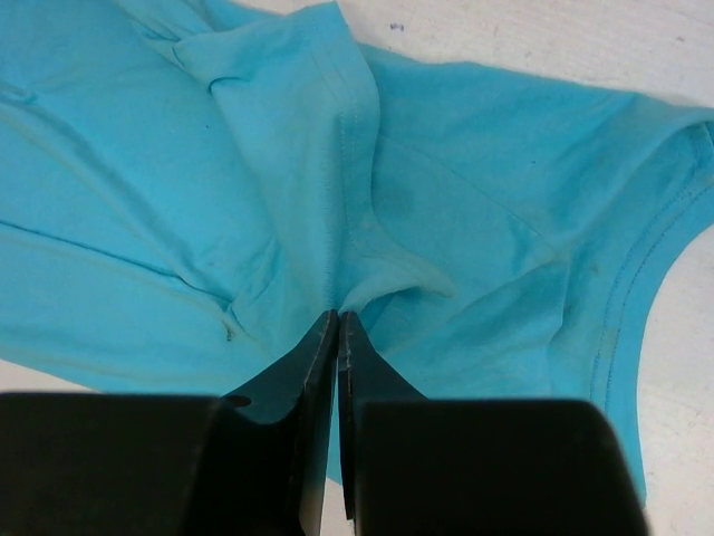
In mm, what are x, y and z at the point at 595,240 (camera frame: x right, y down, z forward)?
(118, -17, 216)

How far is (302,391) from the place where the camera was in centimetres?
8.3

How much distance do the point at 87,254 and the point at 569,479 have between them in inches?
12.09

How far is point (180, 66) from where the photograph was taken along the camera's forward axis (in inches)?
9.27

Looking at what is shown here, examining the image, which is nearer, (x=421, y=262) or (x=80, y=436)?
(x=80, y=436)

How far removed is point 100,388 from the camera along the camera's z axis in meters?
0.292

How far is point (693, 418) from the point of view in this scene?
0.228 meters

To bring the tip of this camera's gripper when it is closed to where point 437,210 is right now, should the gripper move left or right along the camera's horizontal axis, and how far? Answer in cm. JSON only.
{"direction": "right", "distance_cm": 4.9}

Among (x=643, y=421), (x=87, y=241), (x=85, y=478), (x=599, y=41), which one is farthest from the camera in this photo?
(x=87, y=241)

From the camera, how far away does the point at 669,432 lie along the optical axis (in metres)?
0.232

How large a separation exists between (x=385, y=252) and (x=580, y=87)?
12.3cm

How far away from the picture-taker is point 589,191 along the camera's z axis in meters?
0.210

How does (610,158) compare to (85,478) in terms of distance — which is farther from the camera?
(610,158)

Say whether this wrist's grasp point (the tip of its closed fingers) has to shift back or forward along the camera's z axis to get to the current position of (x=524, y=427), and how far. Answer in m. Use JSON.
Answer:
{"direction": "back", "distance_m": 0.116}

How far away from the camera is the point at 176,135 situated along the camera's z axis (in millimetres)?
248

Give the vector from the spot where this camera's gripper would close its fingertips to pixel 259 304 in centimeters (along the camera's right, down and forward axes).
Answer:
(-5.0, 0.1, 10.4)

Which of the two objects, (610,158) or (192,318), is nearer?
(610,158)

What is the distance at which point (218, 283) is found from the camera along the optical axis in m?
0.261

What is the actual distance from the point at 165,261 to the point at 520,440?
10.55 inches

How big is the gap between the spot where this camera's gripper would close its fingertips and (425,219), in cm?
10.4

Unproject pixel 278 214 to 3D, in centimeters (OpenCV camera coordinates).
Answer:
(-4.0, -3.0, 22.1)

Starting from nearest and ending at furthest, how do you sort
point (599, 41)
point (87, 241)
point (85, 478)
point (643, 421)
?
point (85, 478)
point (599, 41)
point (643, 421)
point (87, 241)

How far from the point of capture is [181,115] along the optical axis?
0.805 ft

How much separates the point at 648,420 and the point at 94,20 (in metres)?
0.376

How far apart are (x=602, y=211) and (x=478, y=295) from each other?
0.236 feet

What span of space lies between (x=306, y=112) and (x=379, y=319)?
0.375ft

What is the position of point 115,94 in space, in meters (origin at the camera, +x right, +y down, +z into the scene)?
(-0.139, -0.104, 0.249)
